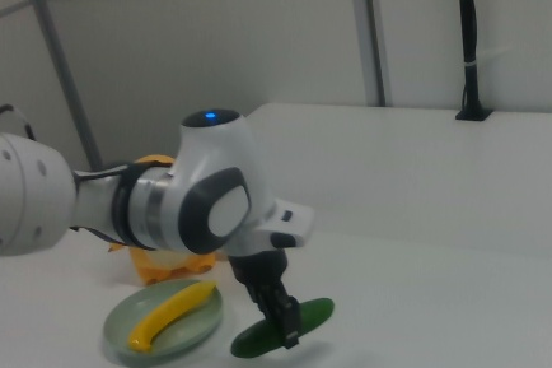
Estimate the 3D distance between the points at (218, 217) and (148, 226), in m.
0.078
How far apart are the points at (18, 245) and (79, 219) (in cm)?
19.9
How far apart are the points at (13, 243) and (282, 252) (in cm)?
41.4
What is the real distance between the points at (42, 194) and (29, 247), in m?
0.051
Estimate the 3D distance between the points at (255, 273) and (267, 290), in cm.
3.6
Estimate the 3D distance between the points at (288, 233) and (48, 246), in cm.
32.2
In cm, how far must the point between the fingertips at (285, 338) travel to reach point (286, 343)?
3.4
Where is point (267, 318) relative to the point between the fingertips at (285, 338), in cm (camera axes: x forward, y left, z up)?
-0.2, 2.5, 2.8
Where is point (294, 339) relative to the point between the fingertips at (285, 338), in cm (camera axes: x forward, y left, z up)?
-3.8, -1.6, 0.1
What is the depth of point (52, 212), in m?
0.661
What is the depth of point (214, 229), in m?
0.858
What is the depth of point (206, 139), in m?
0.869
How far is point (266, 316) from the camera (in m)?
1.109
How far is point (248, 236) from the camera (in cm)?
95.3
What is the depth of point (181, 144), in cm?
87.5
